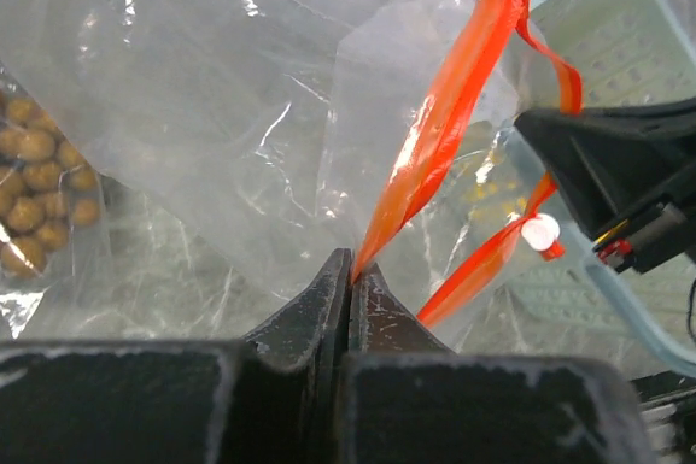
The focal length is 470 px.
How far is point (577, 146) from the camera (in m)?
0.244
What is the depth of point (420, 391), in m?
0.032
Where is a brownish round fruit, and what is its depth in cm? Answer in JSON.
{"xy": [23, 258], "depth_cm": 28.1}
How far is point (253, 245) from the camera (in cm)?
39.5
